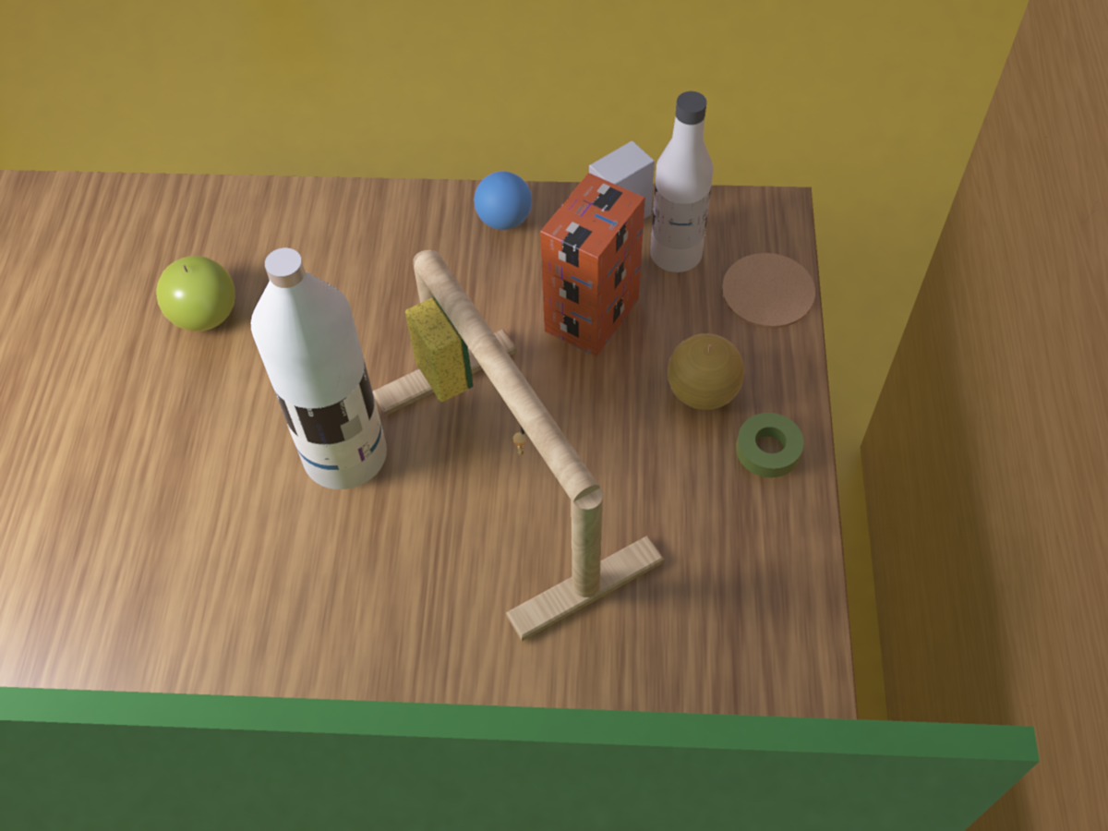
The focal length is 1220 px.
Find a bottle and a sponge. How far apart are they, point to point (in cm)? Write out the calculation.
Bottle: pixel (319, 374), depth ~ 107.7 cm
Sponge: pixel (439, 350), depth ~ 115.1 cm
Offset in the image plane ~ 10.2 cm
Depth offset = 115.1 - 107.7 = 7.4 cm
Straight-line distance = sqrt(offset in the image plane**2 + depth offset**2) = sqrt(10.2**2 + 7.4**2) = 12.6 cm
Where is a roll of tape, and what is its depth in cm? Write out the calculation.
Position in the image: (765, 460)
Opposite edges: (736, 445), (802, 445)
Apparent span = 802 - 736 = 66 px
Real span ~ 6.8 cm
Depth = focal length * real span / apparent span = 1220 * 6.8 / 66 = 125.7 cm
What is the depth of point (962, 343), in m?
1.428
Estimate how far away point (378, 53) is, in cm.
249.5
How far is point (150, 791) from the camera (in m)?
0.833
